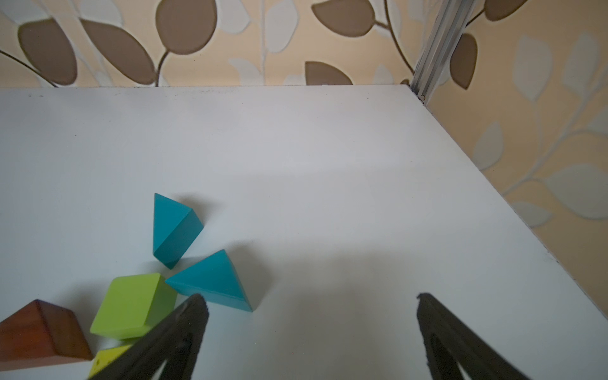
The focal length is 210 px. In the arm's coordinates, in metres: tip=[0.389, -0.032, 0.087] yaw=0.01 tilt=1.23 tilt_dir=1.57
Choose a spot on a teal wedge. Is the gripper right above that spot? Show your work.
Teal wedge: at (214, 282)
Spot straight below the gripper: (304, 344)
Gap right in the image: about -0.066 m
Gap up in the image: about 0.029 m
Image right, in the arm's axes = (cos(yaw), sin(yaw)) = (cos(0.01), sin(0.01)) = (1.000, 0.010)
Image up, in the arm's axes = (-sin(yaw), cos(yaw)) = (-0.010, 1.000)
Move = gap right * image right + gap up * image up = -0.066 * (1.000, 0.010) + 0.029 * (-0.010, 1.000) = (-0.066, 0.028) m
Target = tip + move = (0.389, -0.032) + (-0.066, 0.028) = (0.323, -0.004) m
Length of the move = sqrt((-0.066)^2 + 0.028^2) = 0.072 m
Lined up (within 0.02 m)? 0.072 >= 0.02, so no
